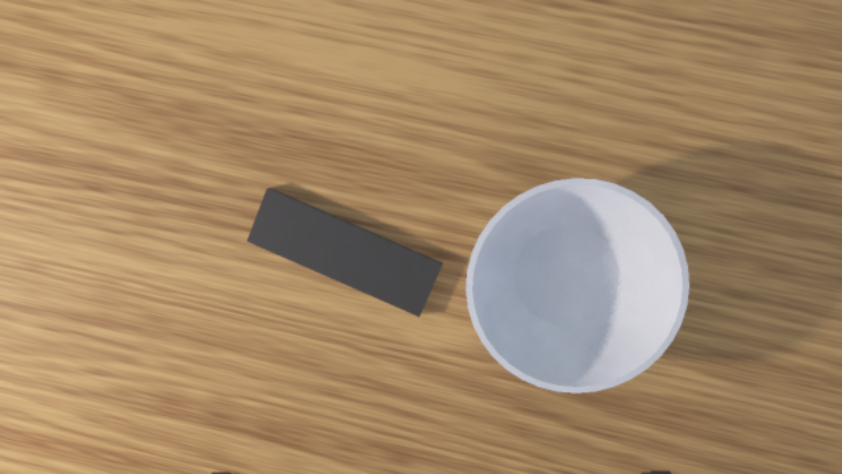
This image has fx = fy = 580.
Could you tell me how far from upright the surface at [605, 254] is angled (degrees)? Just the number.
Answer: 89
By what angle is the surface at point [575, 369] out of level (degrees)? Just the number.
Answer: 61
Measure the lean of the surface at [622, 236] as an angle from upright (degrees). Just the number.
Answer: 48
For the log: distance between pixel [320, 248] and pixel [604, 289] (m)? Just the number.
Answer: 0.147
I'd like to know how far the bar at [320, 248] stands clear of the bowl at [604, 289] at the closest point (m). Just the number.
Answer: 0.022
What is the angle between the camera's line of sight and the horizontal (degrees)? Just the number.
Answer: 81
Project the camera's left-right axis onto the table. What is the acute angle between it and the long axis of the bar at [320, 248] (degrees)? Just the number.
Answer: 23
